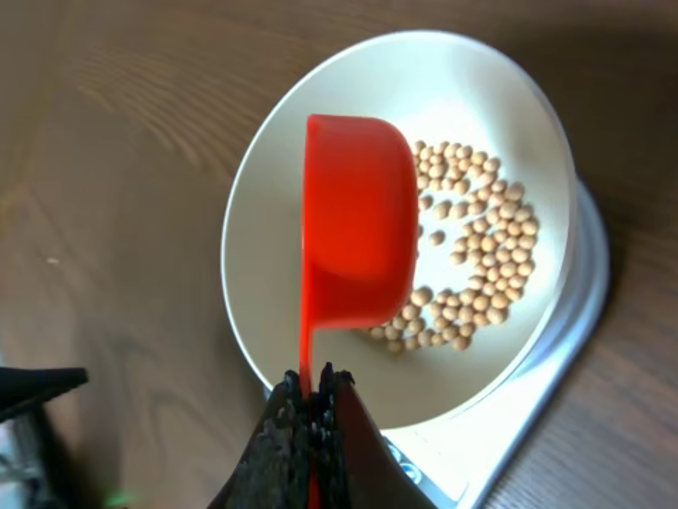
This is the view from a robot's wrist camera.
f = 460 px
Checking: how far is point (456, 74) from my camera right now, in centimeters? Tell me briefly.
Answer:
Point (456, 74) lies at roughly 19.0 centimeters from the camera.
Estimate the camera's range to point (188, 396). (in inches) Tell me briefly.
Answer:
Along the camera's viewing axis, point (188, 396) is 15.7 inches out.
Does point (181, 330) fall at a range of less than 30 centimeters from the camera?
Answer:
no
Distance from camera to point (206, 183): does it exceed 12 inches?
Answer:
yes
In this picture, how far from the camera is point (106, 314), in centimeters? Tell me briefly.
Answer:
Along the camera's viewing axis, point (106, 314) is 50.6 centimeters out.
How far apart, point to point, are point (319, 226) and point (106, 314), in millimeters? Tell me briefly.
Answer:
The distance from point (319, 226) to point (106, 314) is 491 millimeters.
